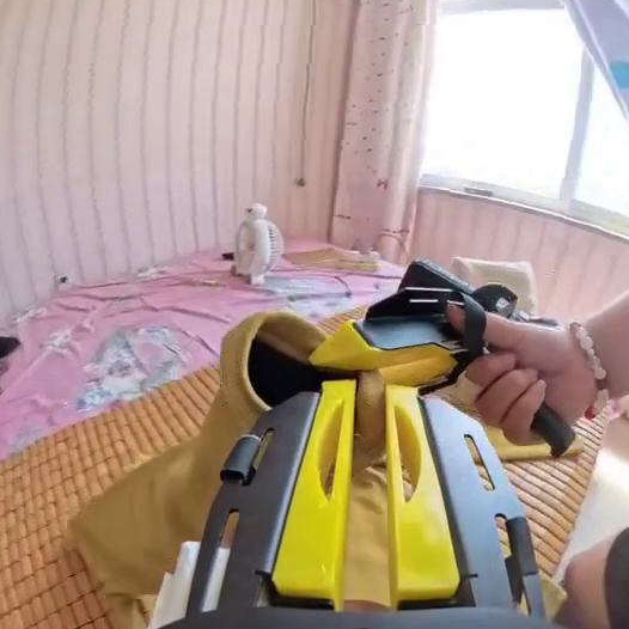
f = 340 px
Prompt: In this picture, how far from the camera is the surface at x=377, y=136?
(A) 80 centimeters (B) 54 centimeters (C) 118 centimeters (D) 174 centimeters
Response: (D) 174 centimeters

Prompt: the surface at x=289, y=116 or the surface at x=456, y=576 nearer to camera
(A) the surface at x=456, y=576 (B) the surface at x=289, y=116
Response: (A) the surface at x=456, y=576

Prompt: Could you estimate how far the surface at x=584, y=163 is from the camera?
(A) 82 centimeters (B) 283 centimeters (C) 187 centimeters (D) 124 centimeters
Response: (D) 124 centimeters

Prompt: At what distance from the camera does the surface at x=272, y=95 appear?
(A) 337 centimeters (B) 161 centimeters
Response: (B) 161 centimeters

